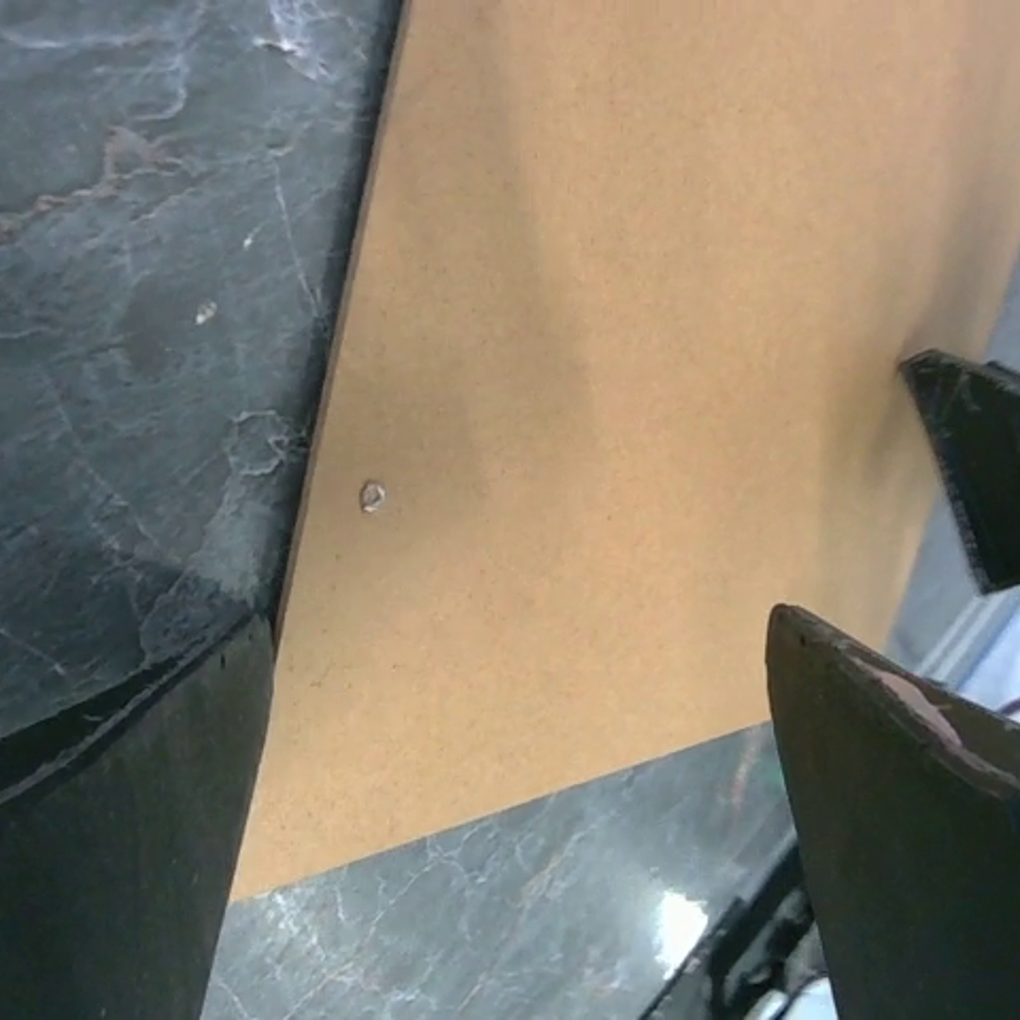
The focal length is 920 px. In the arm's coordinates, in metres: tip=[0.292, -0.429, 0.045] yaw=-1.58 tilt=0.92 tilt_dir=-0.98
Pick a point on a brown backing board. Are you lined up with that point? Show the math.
Brown backing board: at (698, 202)
Spot straight below the gripper: (403, 573)
Error right in the picture ≈ 0.082 m
Error up in the picture ≈ 0.059 m
Picture right, in the arm's axes = (cos(yaw), sin(yaw)) = (cos(-1.58), sin(-1.58)) = (-0.009, -1.000)
Picture up, in the arm's axes = (-sin(yaw), cos(yaw)) = (1.000, -0.009)
Move = error right · picture right + error up · picture up = 0.082 · (-0.009, -1.000) + 0.059 · (1.000, -0.009) = (0.058, -0.083) m
Goal = tip + move = (0.292, -0.429) + (0.058, -0.083) = (0.350, -0.512) m
Length of the move = √(0.058² + (-0.083)²) = 0.101 m
Lined up (within 0.02 m)? 0.101 ≥ 0.02, so no
